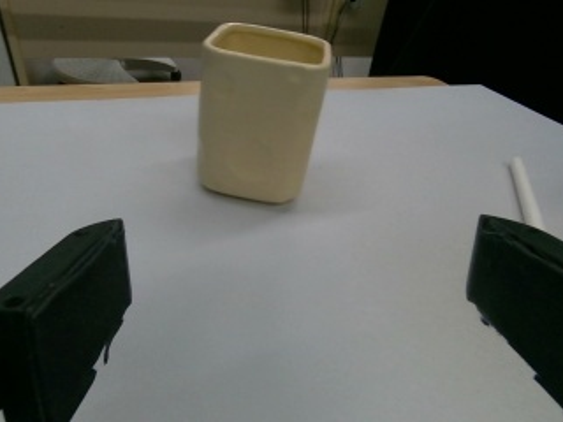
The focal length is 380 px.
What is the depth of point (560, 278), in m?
0.067
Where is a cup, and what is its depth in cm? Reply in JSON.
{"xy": [264, 64], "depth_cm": 23.0}
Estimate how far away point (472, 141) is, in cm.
44.6
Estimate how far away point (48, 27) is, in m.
1.214
